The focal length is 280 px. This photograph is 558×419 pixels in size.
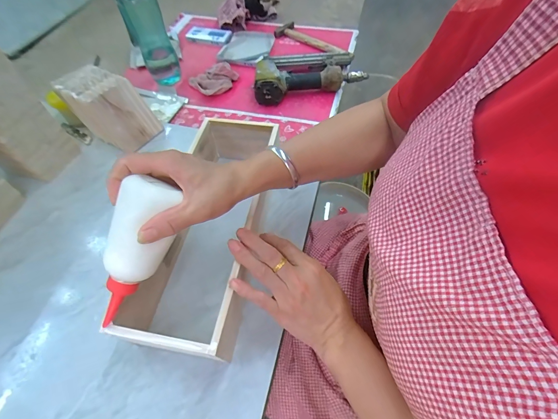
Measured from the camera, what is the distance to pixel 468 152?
0.184m

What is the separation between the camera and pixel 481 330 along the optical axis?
0.157 m

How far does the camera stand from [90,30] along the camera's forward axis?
848mm

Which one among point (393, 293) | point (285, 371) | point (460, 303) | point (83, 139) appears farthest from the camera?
point (83, 139)

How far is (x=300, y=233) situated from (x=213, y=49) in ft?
2.134

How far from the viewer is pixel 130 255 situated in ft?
0.890

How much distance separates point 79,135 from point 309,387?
25.03 inches

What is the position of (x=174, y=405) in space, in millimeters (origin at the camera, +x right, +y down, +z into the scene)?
(-121, 226, 331)

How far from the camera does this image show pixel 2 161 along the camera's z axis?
19.23 inches

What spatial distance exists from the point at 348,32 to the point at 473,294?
0.860 m

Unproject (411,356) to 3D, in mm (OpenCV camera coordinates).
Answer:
(89, 98, 194)

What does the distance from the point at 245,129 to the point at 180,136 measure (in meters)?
0.197

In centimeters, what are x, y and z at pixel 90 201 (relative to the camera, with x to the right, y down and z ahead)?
(-32.7, -1.4, 48.8)

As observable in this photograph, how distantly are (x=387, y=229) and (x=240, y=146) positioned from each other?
0.341 m

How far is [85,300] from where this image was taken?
0.401m

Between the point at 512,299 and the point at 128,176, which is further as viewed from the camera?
the point at 128,176

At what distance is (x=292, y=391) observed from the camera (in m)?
0.414

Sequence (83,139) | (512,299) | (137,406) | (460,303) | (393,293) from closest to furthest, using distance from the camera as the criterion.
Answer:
1. (512,299)
2. (460,303)
3. (393,293)
4. (137,406)
5. (83,139)

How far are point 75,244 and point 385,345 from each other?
468 millimetres

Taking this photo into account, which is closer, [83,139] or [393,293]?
[393,293]

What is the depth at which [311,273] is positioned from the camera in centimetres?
32.2

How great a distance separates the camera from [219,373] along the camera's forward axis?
0.347m

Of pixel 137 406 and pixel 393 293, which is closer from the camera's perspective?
pixel 393 293
